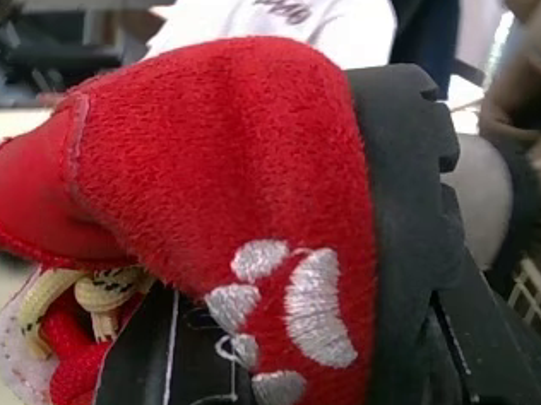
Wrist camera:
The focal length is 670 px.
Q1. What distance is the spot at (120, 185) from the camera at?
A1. About 2.5 inches.

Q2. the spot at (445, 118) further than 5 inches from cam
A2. No.

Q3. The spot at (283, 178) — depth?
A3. About 2.4 inches.

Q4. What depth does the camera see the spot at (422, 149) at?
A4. About 2.9 inches.

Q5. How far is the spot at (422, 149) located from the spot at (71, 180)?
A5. About 1.5 inches.

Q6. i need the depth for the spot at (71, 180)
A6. About 2.6 inches.

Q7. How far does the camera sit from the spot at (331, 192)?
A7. About 2.4 inches.

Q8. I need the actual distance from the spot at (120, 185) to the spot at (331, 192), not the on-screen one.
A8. About 0.8 inches.

